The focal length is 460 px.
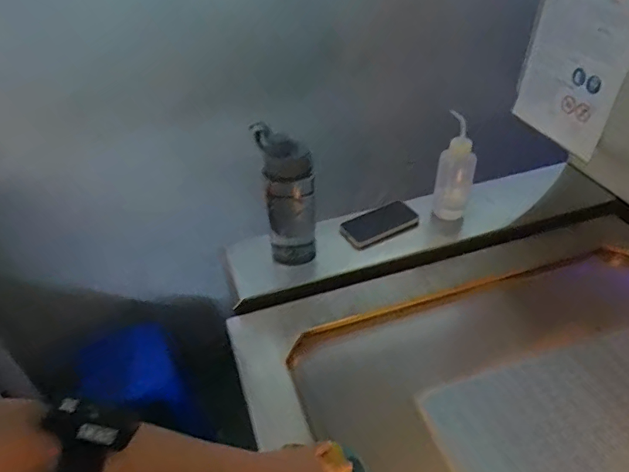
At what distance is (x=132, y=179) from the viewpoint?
1.431 m

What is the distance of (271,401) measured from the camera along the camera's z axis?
0.768m

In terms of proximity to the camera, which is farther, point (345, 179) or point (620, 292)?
point (345, 179)

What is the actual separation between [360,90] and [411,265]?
2.249 ft

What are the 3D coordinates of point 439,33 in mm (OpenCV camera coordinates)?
(370, -600, 1362)

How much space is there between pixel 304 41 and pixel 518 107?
22.69 inches

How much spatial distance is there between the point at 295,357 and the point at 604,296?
66.9 cm

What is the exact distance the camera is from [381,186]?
61.27 inches

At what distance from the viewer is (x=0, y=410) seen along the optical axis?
37.0 centimetres

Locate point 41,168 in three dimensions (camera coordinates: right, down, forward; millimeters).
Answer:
(-740, -183, 1251)

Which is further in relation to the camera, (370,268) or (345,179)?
(345,179)

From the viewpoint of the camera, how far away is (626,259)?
3.053 feet

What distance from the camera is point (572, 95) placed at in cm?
79.1

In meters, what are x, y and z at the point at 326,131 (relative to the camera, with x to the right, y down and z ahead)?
(0.037, -0.325, 1.424)

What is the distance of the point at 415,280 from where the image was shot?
89.3 cm

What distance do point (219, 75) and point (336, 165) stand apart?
0.486m

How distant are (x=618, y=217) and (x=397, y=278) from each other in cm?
47.0

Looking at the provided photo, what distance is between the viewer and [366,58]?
1.296 metres

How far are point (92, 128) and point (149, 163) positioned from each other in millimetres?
219

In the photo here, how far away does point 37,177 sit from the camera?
4.171 ft

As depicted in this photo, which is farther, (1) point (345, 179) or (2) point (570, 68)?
(1) point (345, 179)

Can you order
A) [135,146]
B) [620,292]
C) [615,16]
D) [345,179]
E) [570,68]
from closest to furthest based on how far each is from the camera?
[615,16] < [570,68] < [620,292] < [135,146] < [345,179]

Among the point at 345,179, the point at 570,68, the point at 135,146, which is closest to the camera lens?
the point at 570,68
